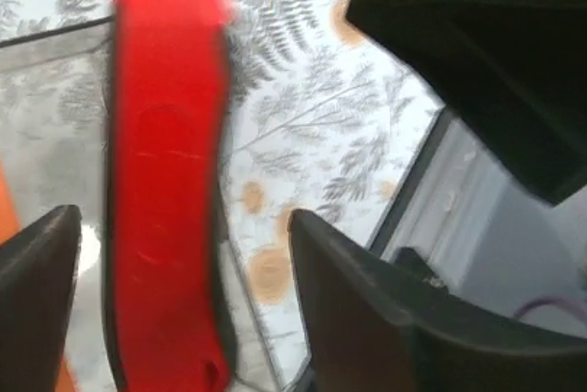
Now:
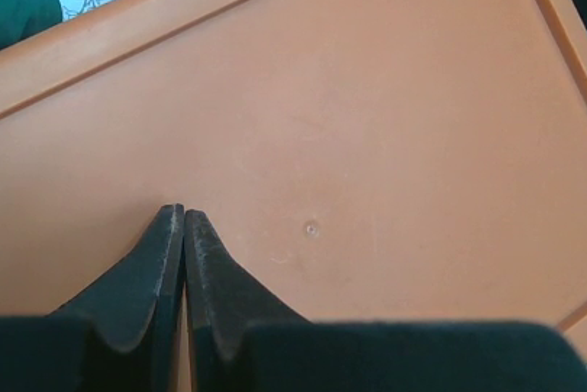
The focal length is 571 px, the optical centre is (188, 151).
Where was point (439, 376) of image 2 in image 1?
on the gripper
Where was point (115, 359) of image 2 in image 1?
on the gripper
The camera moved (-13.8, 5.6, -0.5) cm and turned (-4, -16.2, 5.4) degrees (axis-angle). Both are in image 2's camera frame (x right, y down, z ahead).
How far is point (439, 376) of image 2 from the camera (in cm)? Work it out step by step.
Match in image 1: it moves with the camera, so can't triangulate
Depth ~ 3.2 cm
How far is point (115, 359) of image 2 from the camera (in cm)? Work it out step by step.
Match in image 1: it moves with the camera, so can't triangulate
Depth ~ 4.2 cm
